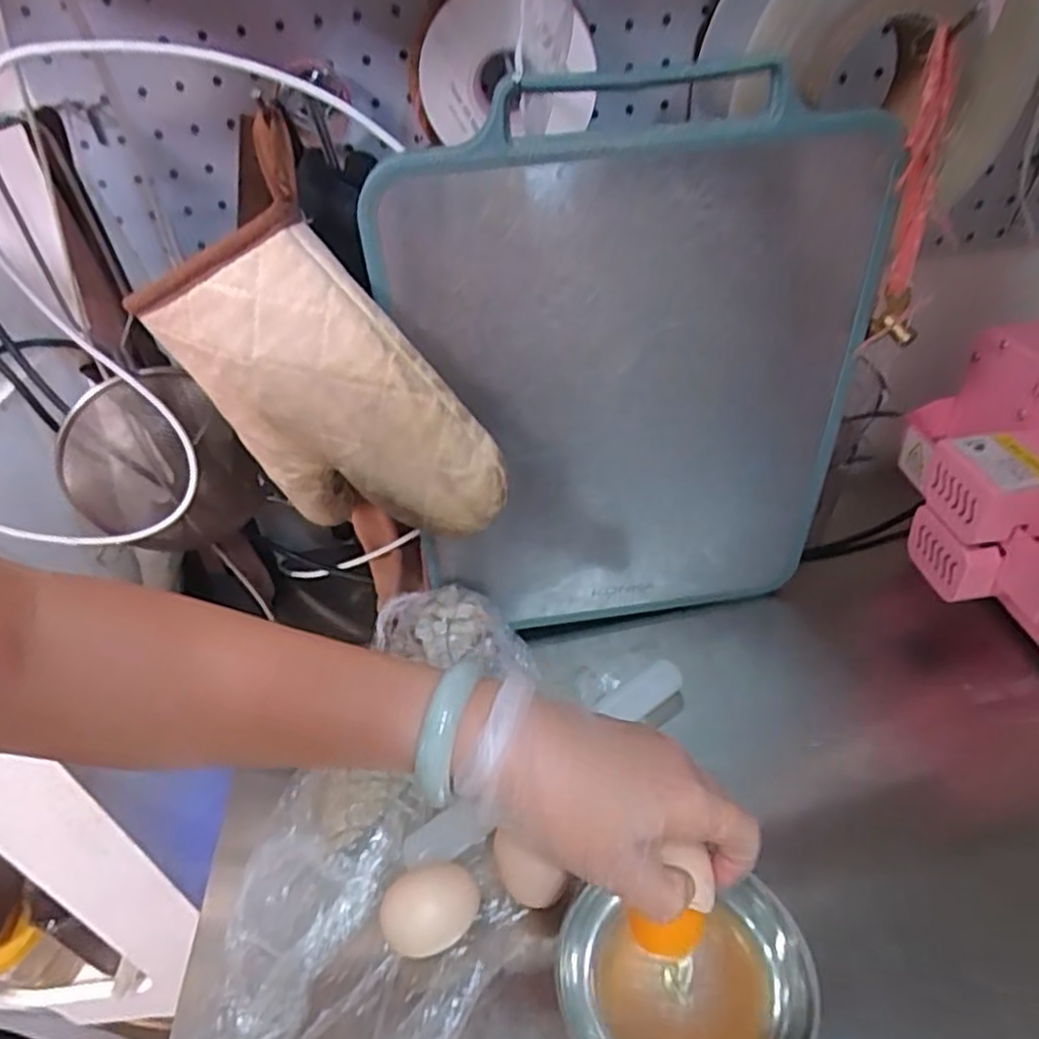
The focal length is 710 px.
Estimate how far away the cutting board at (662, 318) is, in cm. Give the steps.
Opposite edges: (513, 78), (513, 626)
Actual size ≈ 34.3 cm
Size in pixels = 626 - 78 = 548 px
Distance from the camera = focal length * actual size / size in pixels = 710 * 34.3 / 548 = 44.4 cm
